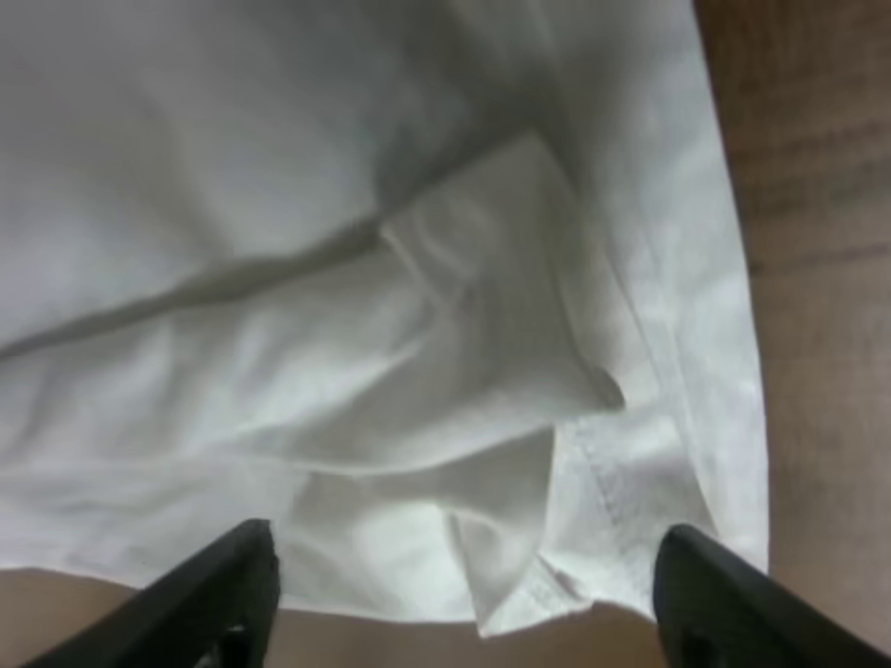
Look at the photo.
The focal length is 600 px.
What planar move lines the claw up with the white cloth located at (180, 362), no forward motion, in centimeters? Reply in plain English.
I'd say 6 centimeters left and 1 centimeter up.

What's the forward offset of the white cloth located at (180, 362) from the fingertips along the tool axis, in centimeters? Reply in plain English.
About 4 centimeters.

